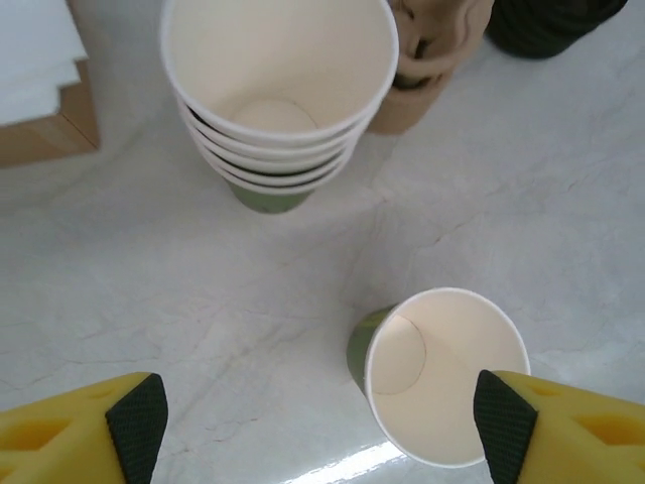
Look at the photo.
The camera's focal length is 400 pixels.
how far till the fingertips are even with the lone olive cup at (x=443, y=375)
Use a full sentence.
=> The approach-axis offset between the TCP and the lone olive cup at (x=443, y=375) is 0.139 m.
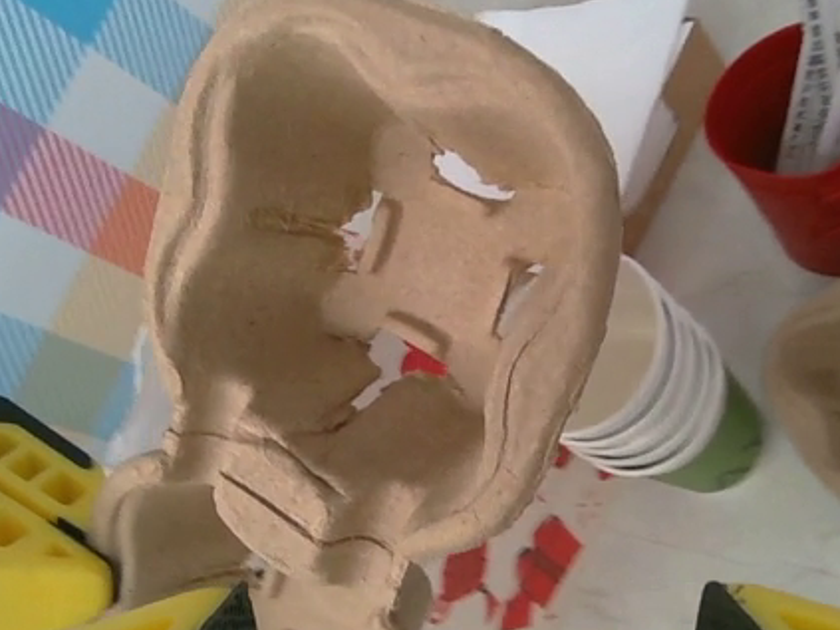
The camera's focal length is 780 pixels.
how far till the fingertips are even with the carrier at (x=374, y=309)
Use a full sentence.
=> The approach-axis offset between the TCP and the carrier at (x=374, y=309) is 0.110 m.
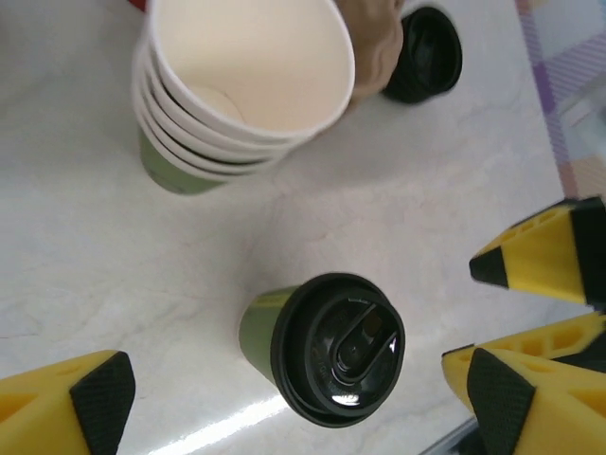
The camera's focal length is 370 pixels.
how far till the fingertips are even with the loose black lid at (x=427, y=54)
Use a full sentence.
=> The approach-axis offset between the TCP and the loose black lid at (x=427, y=54) is 0.369 m.
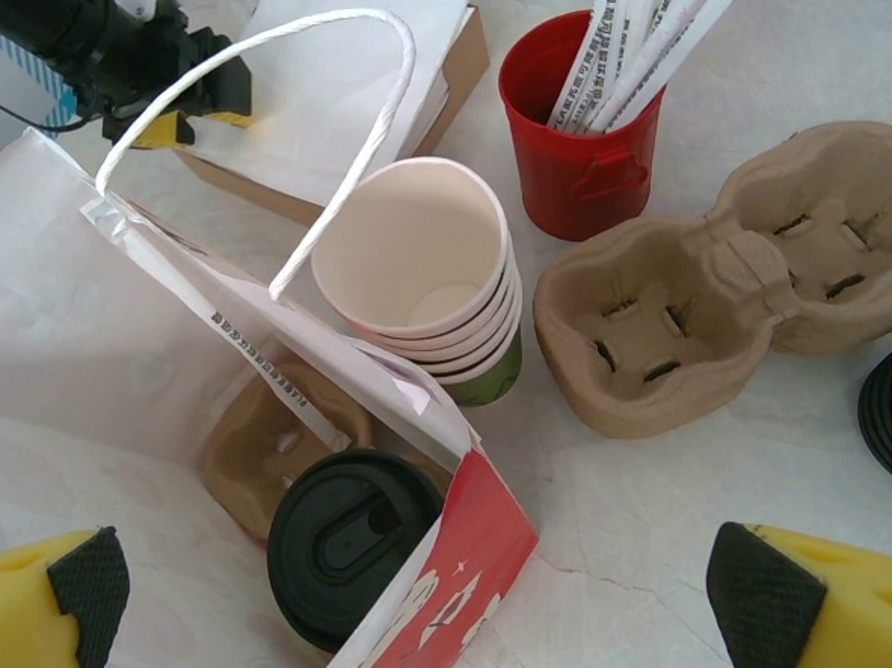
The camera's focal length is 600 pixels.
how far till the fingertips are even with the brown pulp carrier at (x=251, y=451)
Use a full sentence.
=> The approach-axis offset between the TCP and the brown pulp carrier at (x=251, y=451) is 0.264 m.
